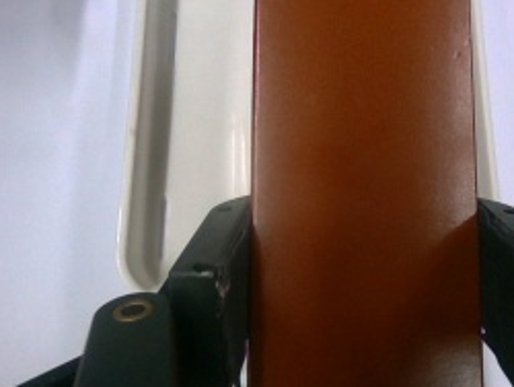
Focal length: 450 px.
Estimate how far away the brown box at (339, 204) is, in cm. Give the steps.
Real span ≈ 4.4 cm
Opposite edges: (253, 204), (475, 204)
Span in the image = 475 - 253 = 222 px
Distance from the camera = focal length * real span / span in the image = 450 * 4.4 / 222 = 8.9 cm
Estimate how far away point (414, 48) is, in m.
0.090
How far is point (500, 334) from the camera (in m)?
0.081
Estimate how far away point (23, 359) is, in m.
0.226
